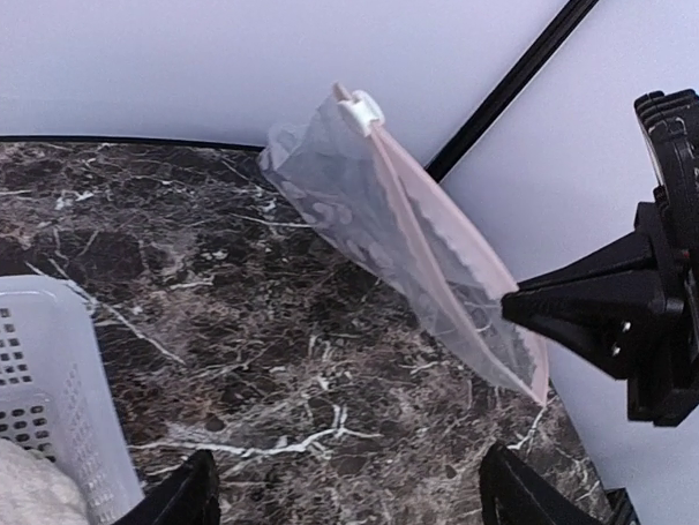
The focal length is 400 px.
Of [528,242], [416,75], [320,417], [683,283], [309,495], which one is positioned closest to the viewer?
[683,283]

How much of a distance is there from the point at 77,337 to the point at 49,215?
0.209 m

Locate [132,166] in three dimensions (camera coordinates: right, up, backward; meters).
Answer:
(-0.245, 0.108, -0.392)

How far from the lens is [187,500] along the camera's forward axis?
0.235ft

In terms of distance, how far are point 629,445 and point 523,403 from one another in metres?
0.263

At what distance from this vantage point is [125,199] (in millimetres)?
364

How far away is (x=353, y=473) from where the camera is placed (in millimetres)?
320

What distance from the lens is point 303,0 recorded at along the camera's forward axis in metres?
0.388

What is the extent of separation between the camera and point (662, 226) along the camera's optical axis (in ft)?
0.488

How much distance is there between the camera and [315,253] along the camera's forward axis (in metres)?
0.464

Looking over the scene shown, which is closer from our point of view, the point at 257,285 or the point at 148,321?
the point at 148,321

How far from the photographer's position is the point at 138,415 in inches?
10.15

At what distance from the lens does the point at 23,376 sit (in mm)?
202

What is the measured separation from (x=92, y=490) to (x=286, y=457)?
16.3 cm

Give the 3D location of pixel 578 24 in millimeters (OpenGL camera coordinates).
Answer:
(412, 423, -538)

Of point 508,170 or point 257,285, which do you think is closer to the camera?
point 257,285

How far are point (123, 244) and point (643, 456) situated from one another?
0.811m

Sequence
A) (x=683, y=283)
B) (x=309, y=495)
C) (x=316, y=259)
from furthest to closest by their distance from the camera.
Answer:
(x=316, y=259) → (x=309, y=495) → (x=683, y=283)

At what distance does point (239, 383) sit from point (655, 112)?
1.094 ft

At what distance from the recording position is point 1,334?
173 millimetres

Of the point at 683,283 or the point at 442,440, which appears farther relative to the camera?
the point at 442,440

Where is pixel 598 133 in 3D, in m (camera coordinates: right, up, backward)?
(0.417, 0.215, -0.549)

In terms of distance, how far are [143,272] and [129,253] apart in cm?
2.5
